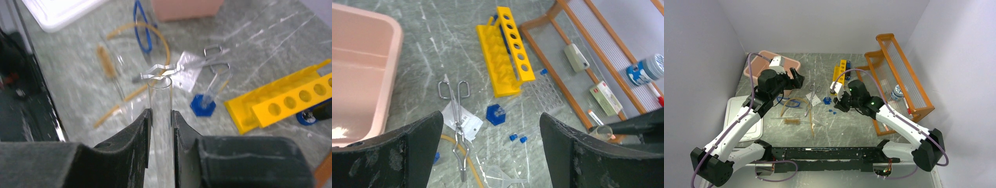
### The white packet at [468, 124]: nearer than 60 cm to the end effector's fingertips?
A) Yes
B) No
A

